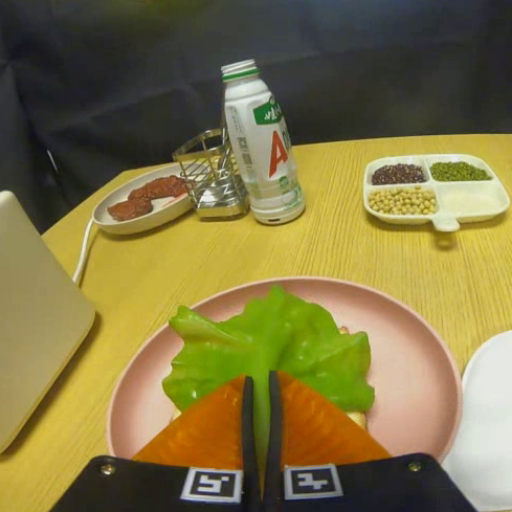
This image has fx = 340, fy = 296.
Operator: Determine whether the bottle at (x=263, y=143) is wider than 3.5 centimetres.
Robot: Yes
Operator: Say how far the leafy greens at (x=270, y=343) is from the pink plate at (x=412, y=343).
Robot: 9.2 centimetres
